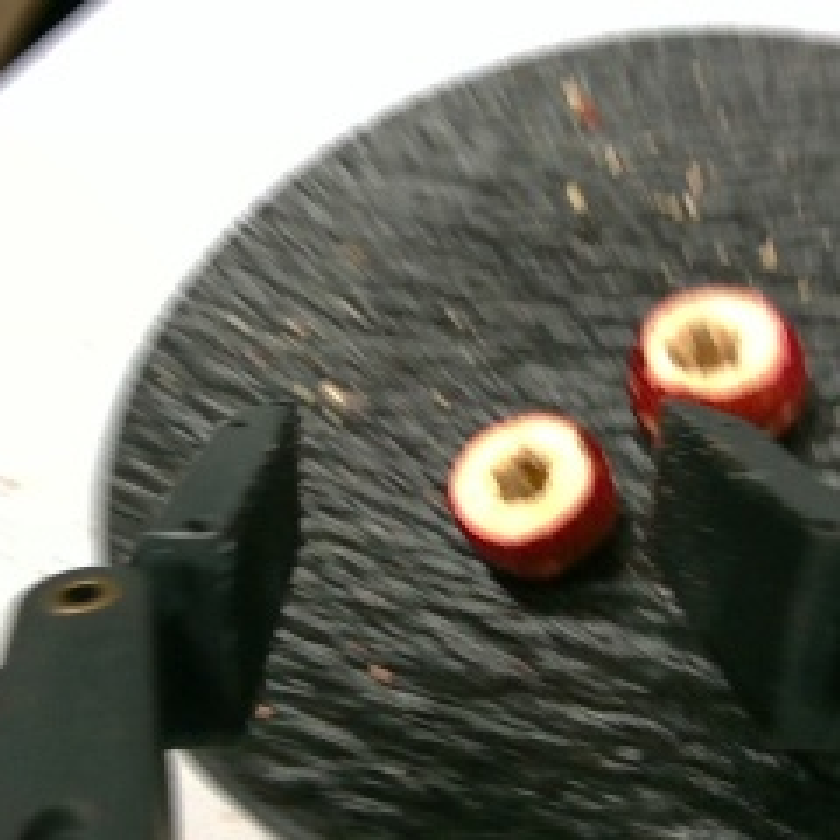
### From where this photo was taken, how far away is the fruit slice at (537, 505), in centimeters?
approx. 13.0 centimeters

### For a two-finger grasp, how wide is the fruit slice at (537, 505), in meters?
approx. 0.028 meters

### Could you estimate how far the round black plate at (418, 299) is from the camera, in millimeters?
approx. 194 millimeters

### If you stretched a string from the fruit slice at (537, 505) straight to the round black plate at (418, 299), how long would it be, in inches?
approx. 3.2 inches

